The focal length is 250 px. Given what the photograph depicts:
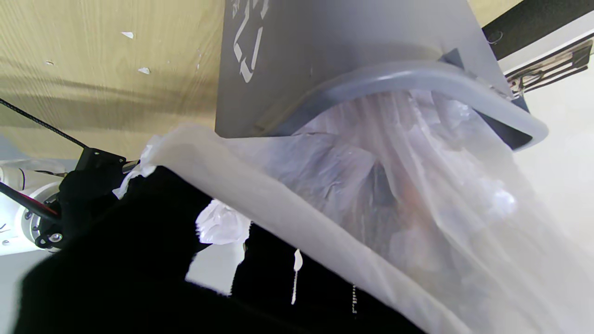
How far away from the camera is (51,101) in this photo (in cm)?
46.5

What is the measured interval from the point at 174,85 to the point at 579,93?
23.74 inches

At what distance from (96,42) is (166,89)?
12.6 cm

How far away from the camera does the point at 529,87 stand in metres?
0.36

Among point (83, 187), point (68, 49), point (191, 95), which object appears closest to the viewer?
point (83, 187)

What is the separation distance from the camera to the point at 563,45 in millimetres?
325

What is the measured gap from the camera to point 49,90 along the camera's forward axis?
434 mm

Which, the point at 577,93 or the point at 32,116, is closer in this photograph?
the point at 577,93

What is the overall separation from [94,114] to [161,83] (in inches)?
7.73

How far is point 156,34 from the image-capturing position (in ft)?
1.14

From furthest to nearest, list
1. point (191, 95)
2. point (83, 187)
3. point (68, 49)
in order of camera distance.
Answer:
point (191, 95) → point (68, 49) → point (83, 187)

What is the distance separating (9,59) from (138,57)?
178 mm

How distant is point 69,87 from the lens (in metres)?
0.43

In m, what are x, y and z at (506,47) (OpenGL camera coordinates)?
(0.313, 0.187, -0.381)

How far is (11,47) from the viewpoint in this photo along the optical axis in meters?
0.34

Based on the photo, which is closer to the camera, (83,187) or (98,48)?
(83,187)

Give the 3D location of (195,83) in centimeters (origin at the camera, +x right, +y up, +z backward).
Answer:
(-19.1, 15.6, -46.0)

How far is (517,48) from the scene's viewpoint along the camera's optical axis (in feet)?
1.21

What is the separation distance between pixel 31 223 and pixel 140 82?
0.28 meters

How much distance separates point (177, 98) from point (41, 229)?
0.32m

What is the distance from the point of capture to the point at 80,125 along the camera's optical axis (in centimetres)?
56.0

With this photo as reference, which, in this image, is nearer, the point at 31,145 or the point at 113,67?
the point at 113,67

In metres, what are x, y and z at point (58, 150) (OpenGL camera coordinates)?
(-0.642, 0.052, -0.663)
